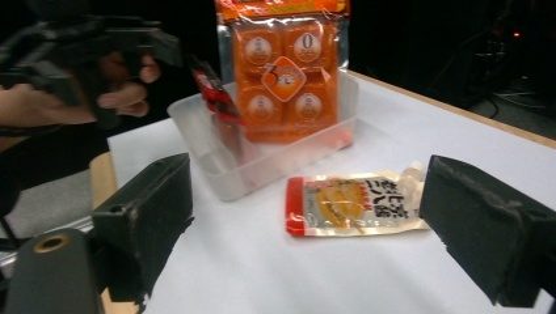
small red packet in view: yes
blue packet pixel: no blue packet in view
